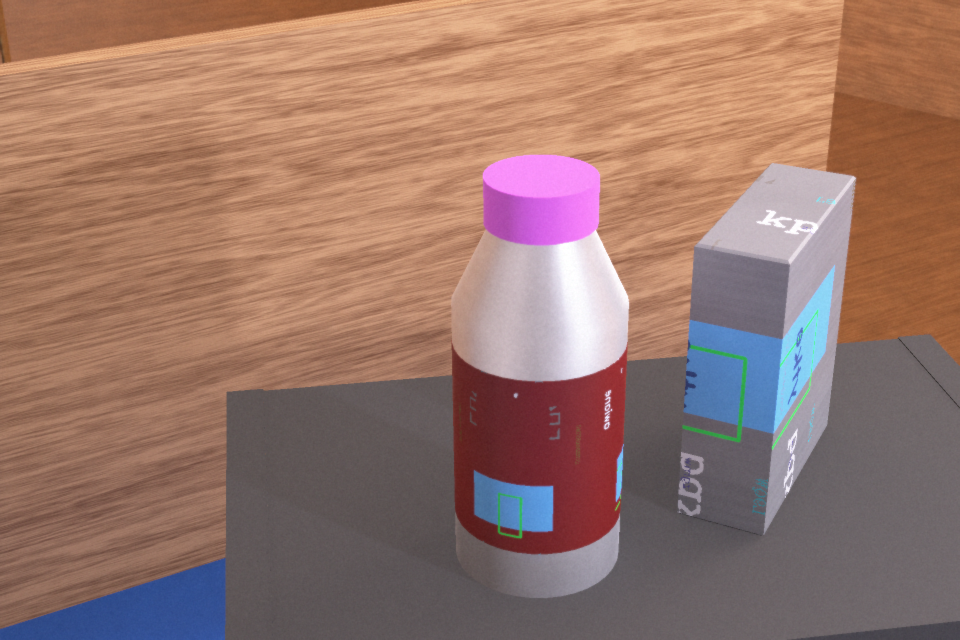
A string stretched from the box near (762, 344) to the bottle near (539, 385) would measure 70 mm.
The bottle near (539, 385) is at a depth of 374 mm.
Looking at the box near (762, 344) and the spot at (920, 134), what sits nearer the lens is the box near (762, 344).
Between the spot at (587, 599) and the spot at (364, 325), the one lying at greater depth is the spot at (364, 325).
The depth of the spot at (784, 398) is 417 mm.
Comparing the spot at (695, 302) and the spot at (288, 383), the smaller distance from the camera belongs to the spot at (695, 302).
